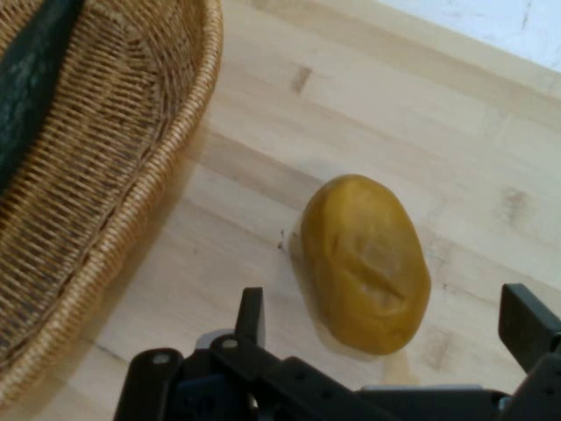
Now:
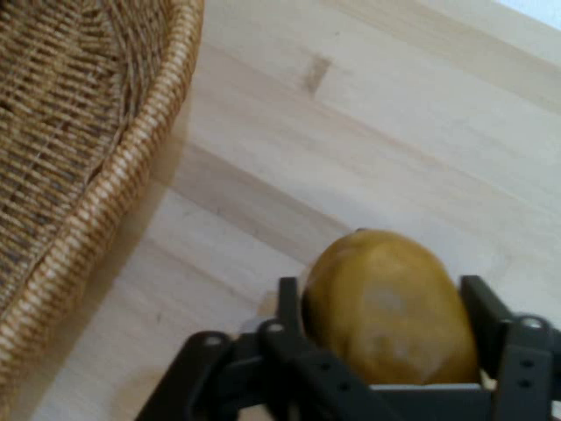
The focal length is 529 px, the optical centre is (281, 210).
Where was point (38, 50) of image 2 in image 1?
[97, 69]
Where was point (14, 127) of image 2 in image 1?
[83, 123]
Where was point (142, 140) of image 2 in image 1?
[190, 114]
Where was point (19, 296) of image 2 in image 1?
[119, 209]
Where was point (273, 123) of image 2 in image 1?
[271, 114]
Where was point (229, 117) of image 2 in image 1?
[239, 112]
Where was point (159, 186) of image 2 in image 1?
[191, 162]
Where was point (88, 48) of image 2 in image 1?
[134, 66]
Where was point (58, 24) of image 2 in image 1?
[111, 50]
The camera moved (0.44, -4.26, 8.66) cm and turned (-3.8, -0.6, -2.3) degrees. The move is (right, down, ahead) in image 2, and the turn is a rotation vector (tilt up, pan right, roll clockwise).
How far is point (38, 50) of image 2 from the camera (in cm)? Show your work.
In image 1: (97, 69)
Lens distortion: small
With the camera's turn undone = (97, 69) rotated by (3.8, 0.6, 2.3) degrees = (106, 24)
Disparity in x = 106 - 38 = 68 px
Pixels from centre = 106 - 281 = -175 px
Depth = (focal length · move right - pixels from centre · move ahead) / disparity = (529 · 0.44 - (-175) · 8.66) / 68 = (232.76 - (-1515.5)) / 68 = 1748.26 / 68 = 25.7 cm
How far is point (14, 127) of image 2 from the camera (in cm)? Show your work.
In image 1: (83, 123)
Lens distortion: small
With the camera's turn undone = (83, 123) rotated by (3.8, 0.6, 2.3) degrees = (91, 79)
Disparity in x = 91 - 14 = 77 px
Pixels from centre = 91 - 281 = -190 px
Depth = (focal length · move right - pixels from centre · move ahead) / disparity = (529 · 0.44 - (-190) · 8.66) / 77 = (232.76 - (-1645.4)) / 77 = 1878.16 / 77 = 24.4 cm
